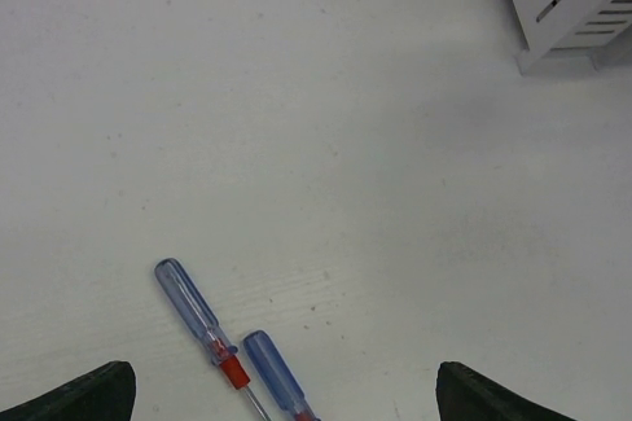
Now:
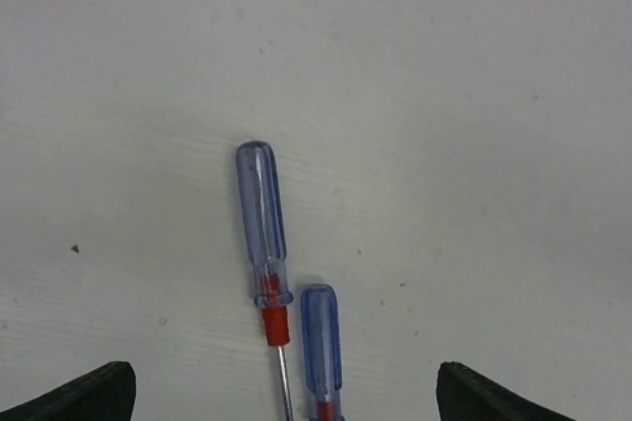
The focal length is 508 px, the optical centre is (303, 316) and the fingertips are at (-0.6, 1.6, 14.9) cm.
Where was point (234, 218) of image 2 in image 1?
[174, 316]
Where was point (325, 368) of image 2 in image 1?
[284, 386]
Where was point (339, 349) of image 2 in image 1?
[289, 369]
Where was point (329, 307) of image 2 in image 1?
[265, 343]
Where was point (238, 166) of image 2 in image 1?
[160, 281]
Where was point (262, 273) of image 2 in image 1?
[207, 341]
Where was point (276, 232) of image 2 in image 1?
[203, 308]
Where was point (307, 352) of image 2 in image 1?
[267, 382]
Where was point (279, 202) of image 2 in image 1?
[196, 289]
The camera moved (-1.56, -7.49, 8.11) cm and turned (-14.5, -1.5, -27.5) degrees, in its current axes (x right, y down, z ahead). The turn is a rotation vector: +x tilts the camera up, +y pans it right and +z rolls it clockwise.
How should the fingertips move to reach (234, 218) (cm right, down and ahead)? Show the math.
In image 1: (174, 316)
Lens distortion: small
With the camera's turn undone = (174, 316) rotated by (14.5, 1.5, 27.5) degrees = (228, 130)
Shift in y = 130 - 218 = -88 px
Pixels from centre = 130 - 316 = -186 px
Depth = (focal length * move down - pixels from centre * move ahead) / shift = (508 * (-7.49) - (-186) * 8.11) / (-88) = (-3804.92 - (-1508.46)) / (-88) = -2296.46 / (-88) = 26.1 cm
Right of the camera = (x - centre x) * depth / focal length = (234 - 303) * 26.1 / 508 = -3.5 cm
Down from the camera = (y - centre y) * depth / focal length = (218 - 316) * 26.1 / 508 = -5.0 cm
Offset = (right, down, depth) - fingertips = (-3.5, -5.0, 26.1) - (-0.6, 1.6, 14.9) = (-2.9, -6.6, 11.2) cm
Would closing now pinch that exact spot? no
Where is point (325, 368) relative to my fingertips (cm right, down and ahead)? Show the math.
In image 1: (284, 386)
Lens distortion: small
With the camera's turn undone = (284, 386) rotated by (14.5, 1.5, 27.5) degrees = (297, 248)
Shift in y = 248 - 368 = -120 px
Pixels from centre = 248 - 316 = -68 px
Depth = (focal length * move down - pixels from centre * move ahead) / shift = (508 * (-7.49) - (-68) * 8.11) / (-120) = (-3804.92 - (-551.48)) / (-120) = -3253.44 / (-120) = 27.1 cm
Right of the camera = (x - centre x) * depth / focal length = (325 - 303) * 27.1 / 508 = 1.2 cm
Down from the camera = (y - centre y) * depth / focal length = (368 - 316) * 27.1 / 508 = 2.8 cm
Offset = (right, down, depth) - fingertips = (1.2, 2.8, 27.1) - (-0.6, 1.6, 14.9) = (1.8, 1.2, 12.2) cm
Would closing now pinch that exact spot? no
